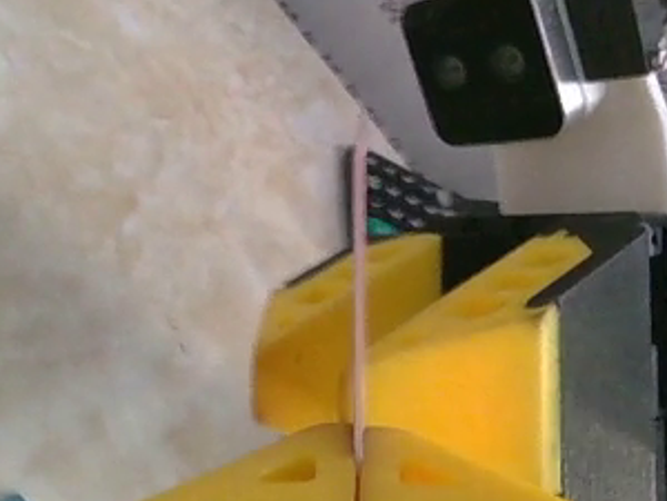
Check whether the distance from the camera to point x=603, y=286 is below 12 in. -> Yes
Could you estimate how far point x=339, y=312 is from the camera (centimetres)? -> Point x=339, y=312 sits about 18.3 cm away.
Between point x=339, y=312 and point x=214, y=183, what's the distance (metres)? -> roughly 0.318 m
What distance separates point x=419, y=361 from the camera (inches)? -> Its depth is about 6.0 in.
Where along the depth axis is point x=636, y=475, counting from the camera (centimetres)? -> It's 17.1 cm away.
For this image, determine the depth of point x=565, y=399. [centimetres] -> Estimated at 15.4 cm.
